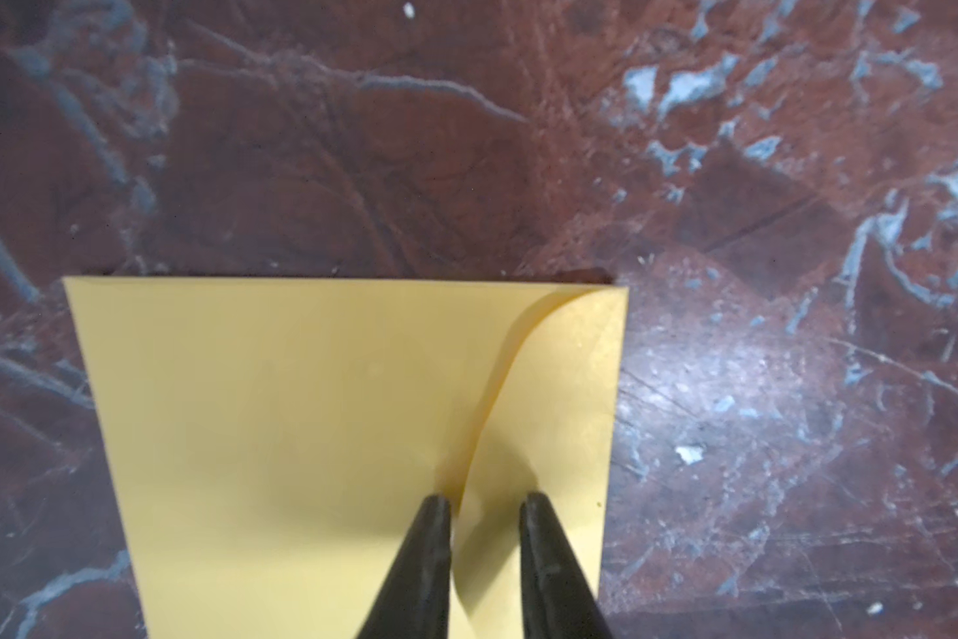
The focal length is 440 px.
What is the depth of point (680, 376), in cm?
9.2
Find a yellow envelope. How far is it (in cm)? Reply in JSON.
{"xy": [298, 402], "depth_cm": 9.1}
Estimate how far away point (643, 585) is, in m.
0.106
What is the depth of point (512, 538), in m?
0.098
